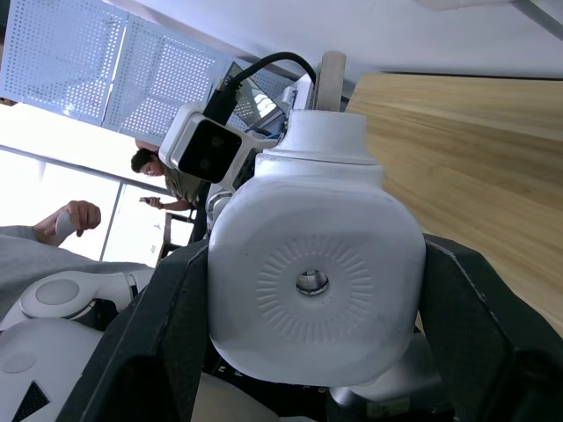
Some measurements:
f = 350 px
1. Is point (277, 156) less than 14cm out from the lens? Write 1 for yes and 0 for no.
1
2. what is distance of point (276, 251) to the camera
Tell me briefly.
Maybe 8.5cm.
3. Guess how far point (254, 193) is from the lens. Tell me briefly.
Somewhere near 8.4cm.
4. Is point (340, 285) out past 5cm from the camera? Write 1 for yes and 0 for no.
1
5. What's the camera depth reading for point (249, 199)? Tell me briefly.
8.4cm.
